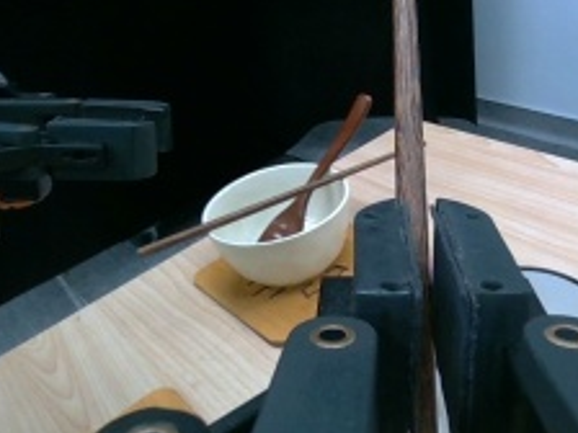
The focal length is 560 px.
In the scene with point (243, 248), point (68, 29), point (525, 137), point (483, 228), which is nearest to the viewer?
point (483, 228)

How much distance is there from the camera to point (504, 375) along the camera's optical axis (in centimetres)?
7.4

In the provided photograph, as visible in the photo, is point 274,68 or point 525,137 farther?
point 525,137

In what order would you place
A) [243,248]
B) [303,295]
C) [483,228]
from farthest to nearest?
[303,295]
[243,248]
[483,228]

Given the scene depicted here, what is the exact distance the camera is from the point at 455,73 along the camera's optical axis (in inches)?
62.17

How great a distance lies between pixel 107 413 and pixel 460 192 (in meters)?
0.35

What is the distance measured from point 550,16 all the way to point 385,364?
5.693ft

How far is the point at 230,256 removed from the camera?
1.448 feet

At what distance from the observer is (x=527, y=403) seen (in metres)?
0.07

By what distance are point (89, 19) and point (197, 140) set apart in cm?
38.1

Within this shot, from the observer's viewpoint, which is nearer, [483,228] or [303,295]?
[483,228]

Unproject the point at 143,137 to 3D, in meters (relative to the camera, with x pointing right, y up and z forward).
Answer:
(-0.058, 0.032, 0.238)

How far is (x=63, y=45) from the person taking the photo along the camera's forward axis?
1.29 m

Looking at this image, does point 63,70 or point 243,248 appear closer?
point 243,248

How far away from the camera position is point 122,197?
5.063ft

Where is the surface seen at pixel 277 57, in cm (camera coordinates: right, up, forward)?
(-2.6, 42.8, 152.7)

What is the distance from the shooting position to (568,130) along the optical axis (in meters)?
1.66

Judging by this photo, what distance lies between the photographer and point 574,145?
162.7cm

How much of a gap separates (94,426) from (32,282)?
1.24 meters

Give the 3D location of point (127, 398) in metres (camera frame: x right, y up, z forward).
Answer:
(-0.112, -0.129, 0.419)

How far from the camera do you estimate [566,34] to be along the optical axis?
4.962 feet

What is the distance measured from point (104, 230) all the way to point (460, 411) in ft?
5.13

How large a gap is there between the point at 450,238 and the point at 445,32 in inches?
62.31
